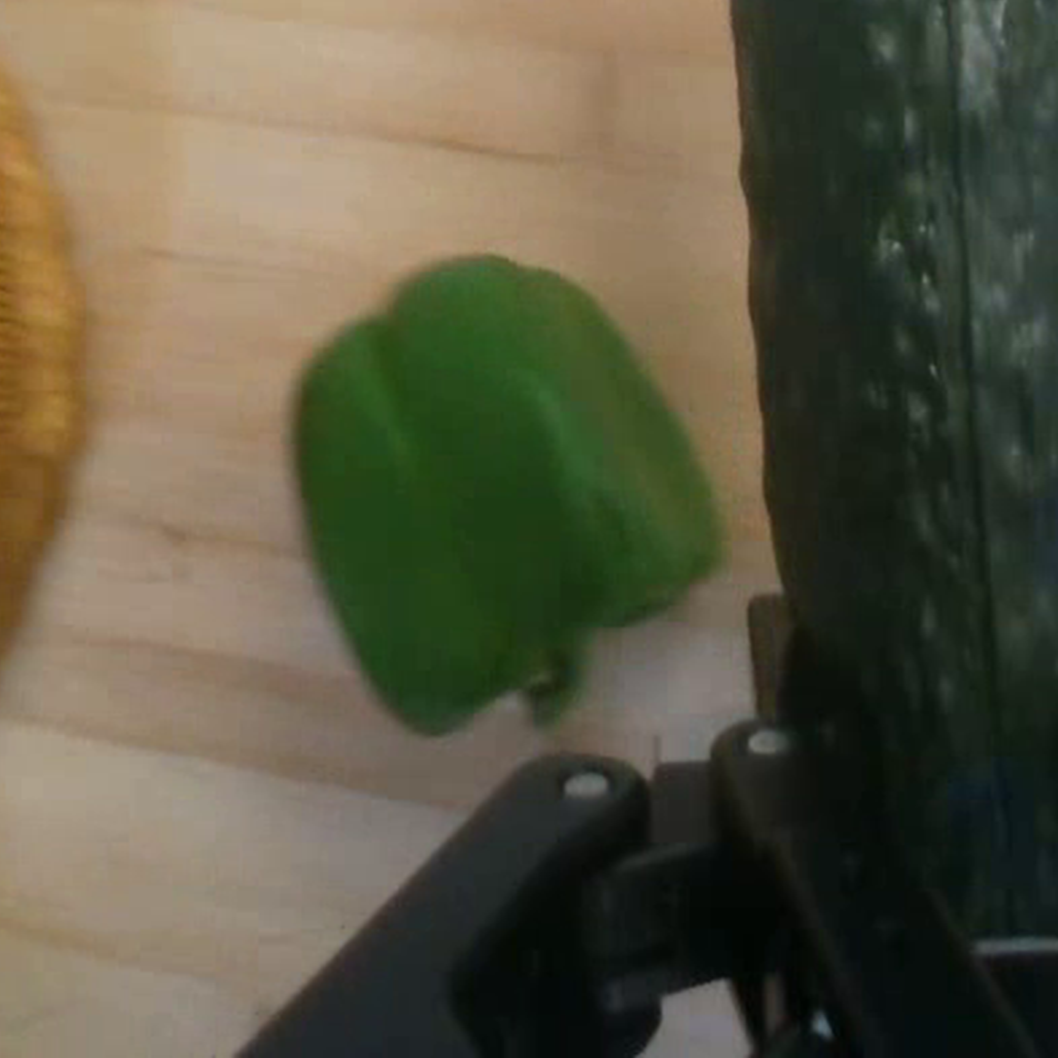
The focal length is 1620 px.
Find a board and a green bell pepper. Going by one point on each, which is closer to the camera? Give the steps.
Board: at (192, 90), depth ≈ 36.0 cm
Green bell pepper: at (491, 523), depth ≈ 28.8 cm
Depths: 28.8 < 36.0
Closer: green bell pepper
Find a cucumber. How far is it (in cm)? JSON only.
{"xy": [930, 305], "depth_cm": 14.5}
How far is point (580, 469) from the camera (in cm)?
28.6
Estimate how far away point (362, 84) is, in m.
0.352
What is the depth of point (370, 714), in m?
0.358
